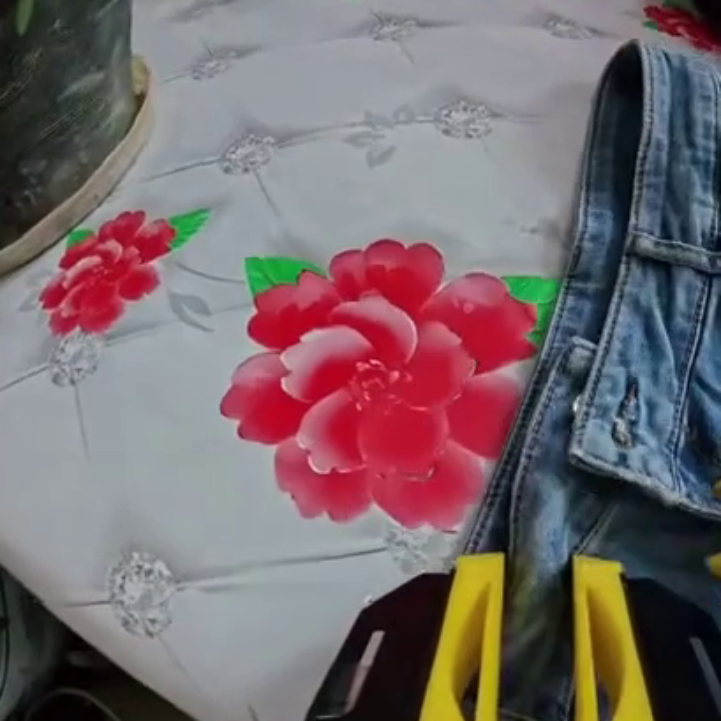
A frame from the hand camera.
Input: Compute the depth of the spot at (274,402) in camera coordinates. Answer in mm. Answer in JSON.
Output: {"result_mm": 196}
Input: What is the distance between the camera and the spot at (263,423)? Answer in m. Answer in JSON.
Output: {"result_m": 0.192}
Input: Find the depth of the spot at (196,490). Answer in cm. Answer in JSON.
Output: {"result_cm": 18.4}
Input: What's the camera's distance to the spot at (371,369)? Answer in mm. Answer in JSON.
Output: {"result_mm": 198}
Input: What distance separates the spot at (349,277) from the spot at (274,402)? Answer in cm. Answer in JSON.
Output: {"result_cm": 6.2}
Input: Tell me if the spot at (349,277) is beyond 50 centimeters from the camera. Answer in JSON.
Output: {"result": false}
